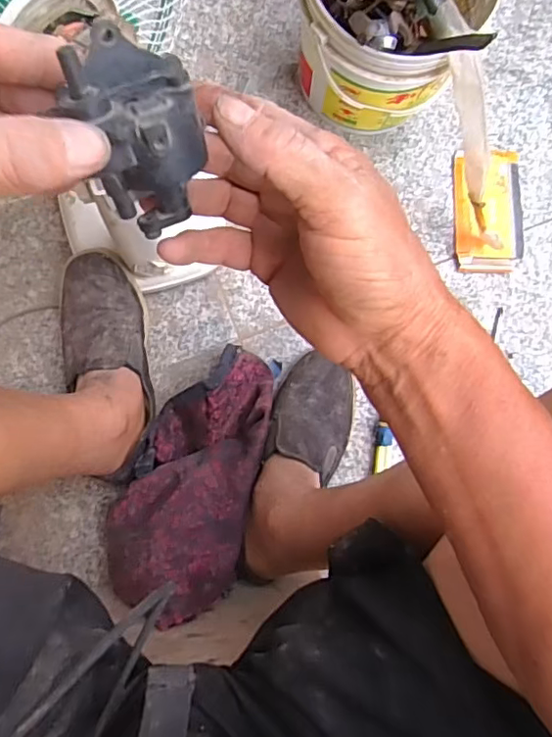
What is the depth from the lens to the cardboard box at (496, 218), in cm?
70.6
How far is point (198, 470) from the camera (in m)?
0.544
